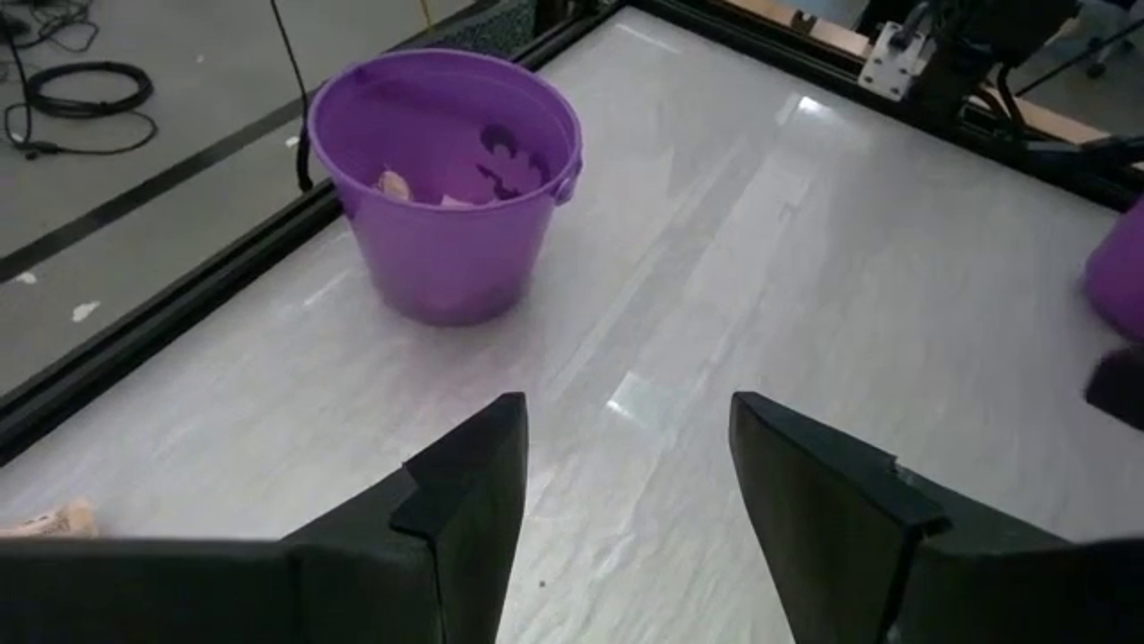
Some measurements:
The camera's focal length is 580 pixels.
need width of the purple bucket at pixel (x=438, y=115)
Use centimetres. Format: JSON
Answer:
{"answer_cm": 14.1}
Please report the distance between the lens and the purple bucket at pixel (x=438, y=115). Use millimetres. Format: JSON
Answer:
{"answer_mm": 387}
